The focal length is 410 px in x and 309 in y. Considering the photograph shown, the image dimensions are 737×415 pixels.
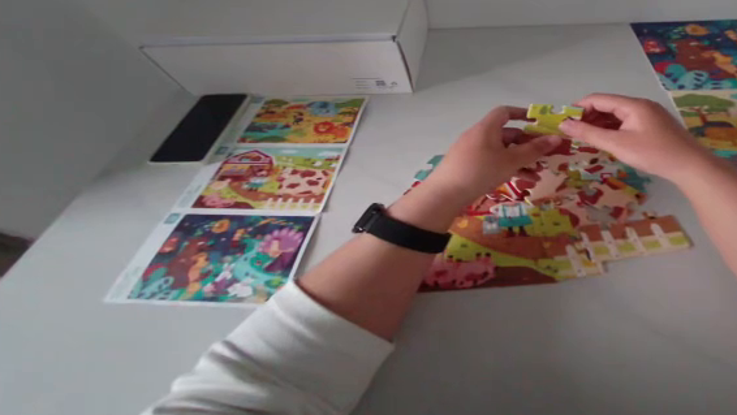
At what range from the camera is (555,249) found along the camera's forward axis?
1.346ft

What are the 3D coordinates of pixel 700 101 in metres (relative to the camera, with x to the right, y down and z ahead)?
(0.453, -0.178, 0.450)

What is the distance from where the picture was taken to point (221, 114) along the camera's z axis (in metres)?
0.643

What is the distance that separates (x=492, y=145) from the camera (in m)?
0.356

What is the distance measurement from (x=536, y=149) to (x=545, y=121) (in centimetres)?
3.9

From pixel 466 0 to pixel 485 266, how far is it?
586 mm

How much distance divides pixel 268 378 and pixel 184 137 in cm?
44.7

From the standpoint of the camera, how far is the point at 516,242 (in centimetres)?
42.7

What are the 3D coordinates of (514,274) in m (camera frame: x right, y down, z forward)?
(0.144, 0.088, 0.414)

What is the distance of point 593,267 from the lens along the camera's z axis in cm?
39.3

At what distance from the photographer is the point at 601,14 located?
0.572 m

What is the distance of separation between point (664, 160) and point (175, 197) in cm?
55.8

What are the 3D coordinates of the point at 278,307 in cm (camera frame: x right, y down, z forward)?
(-5.9, 9.1, 36.5)

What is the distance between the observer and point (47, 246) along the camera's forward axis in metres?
0.614

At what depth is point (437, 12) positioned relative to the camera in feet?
2.127

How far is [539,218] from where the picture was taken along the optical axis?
17.10 inches
